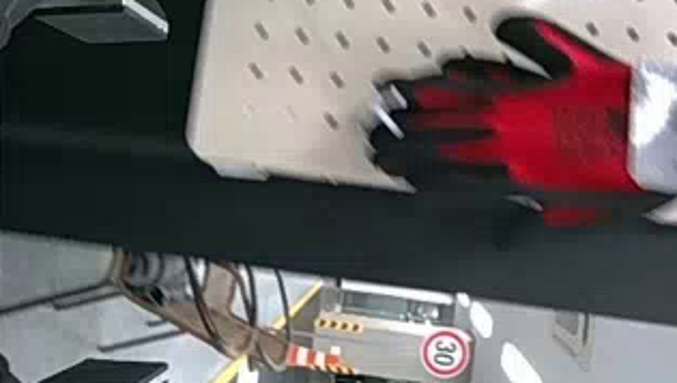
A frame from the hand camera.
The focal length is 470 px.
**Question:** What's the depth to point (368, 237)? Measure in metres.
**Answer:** 0.376

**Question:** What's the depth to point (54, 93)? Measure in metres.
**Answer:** 0.424

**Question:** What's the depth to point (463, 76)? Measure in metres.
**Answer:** 0.270

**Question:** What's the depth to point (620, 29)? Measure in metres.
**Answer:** 0.310

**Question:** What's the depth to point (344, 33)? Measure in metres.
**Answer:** 0.334

